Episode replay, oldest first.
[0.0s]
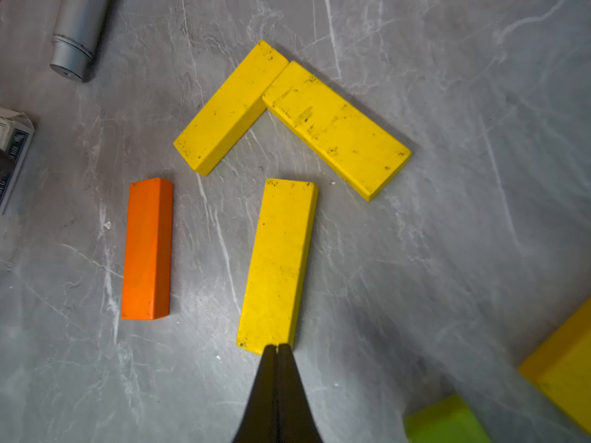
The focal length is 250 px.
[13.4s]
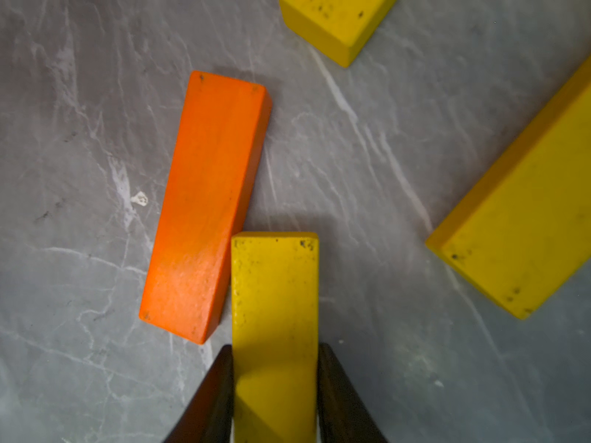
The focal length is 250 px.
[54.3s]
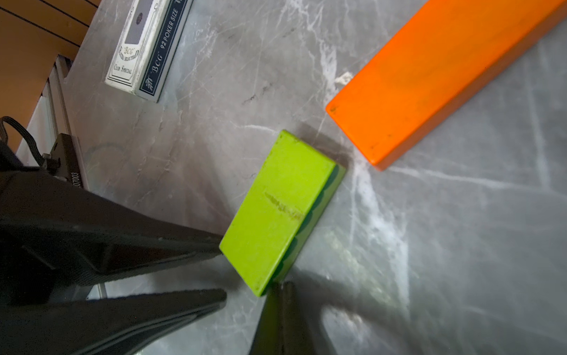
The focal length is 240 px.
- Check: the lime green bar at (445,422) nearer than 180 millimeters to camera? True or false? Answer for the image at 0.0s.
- True
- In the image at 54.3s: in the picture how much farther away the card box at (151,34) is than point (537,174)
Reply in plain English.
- It's 105 millimeters deeper.
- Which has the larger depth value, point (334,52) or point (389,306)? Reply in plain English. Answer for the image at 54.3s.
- Point (334,52) is further.
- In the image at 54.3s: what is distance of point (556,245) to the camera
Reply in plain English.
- About 63 millimeters from the camera.
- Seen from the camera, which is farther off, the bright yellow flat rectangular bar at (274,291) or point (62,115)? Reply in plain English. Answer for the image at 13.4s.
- The more distant is point (62,115).
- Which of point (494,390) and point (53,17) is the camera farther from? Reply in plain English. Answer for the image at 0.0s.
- The farther one is point (53,17).
